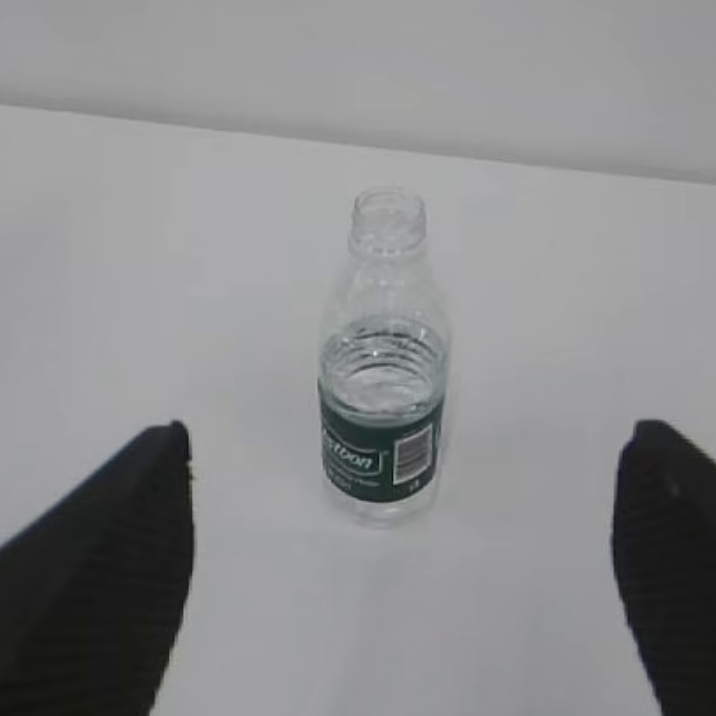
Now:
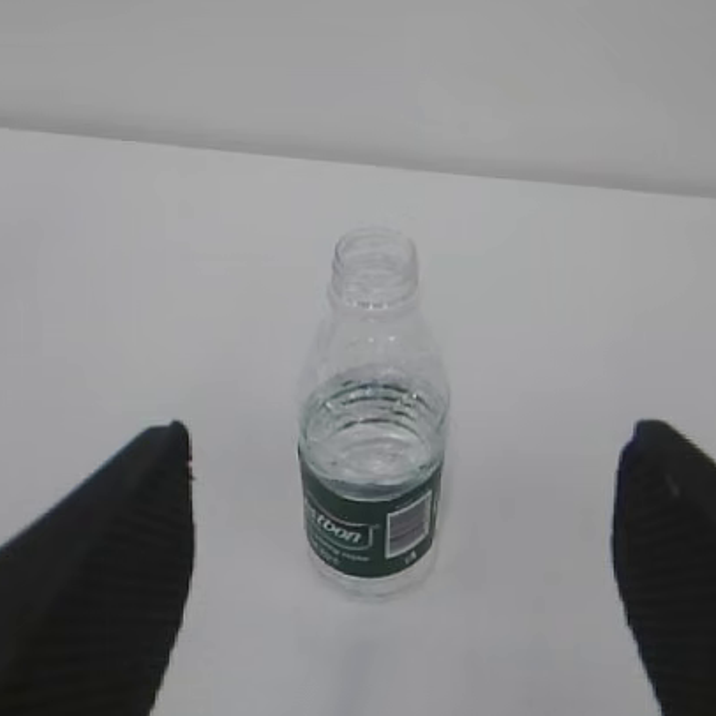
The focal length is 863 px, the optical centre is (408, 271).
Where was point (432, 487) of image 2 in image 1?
[434, 421]
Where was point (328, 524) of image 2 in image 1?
[344, 452]
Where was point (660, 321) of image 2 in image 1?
[646, 291]
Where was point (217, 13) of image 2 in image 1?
[239, 1]
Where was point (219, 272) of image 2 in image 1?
[239, 241]
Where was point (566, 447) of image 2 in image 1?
[557, 399]
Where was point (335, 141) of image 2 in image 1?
[347, 124]
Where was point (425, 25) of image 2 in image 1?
[433, 15]
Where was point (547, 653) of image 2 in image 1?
[535, 572]
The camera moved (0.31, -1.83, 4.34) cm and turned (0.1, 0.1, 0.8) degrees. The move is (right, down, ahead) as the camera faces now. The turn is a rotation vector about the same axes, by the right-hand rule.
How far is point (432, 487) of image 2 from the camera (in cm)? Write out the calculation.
Same point in image 1: (434, 421)
Lens distortion: small
With the camera's turn undone = (434, 421) rotated by (-0.1, -0.1, -0.8) degrees = (435, 422)
Disparity in y = 422 - 487 = -65 px
Pixels from centre = 422 - 271 = 151 px
Depth = (focal length × move down - pixels from centre × move ahead) / disparity = (863 × (-1.83) - 151 × 4.34) / (-65) = (-1579.29 - 655.34) / (-65) = -2234.63 / (-65) = 34.4 cm
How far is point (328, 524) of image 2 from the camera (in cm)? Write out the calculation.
Same point in image 1: (344, 452)
Lens distortion: small
With the camera's turn undone = (344, 452) rotated by (-0.1, -0.1, -0.8) degrees = (345, 454)
Disparity in y = 454 - 524 = -70 px
Pixels from centre = 454 - 271 = 183 px
Depth = (focal length × move down - pixels from centre × move ahead) / disparity = (863 × (-1.83) - 183 × 4.34) / (-70) = (-1579.29 - 794.22) / (-70) = -2373.51 / (-70) = 33.9 cm
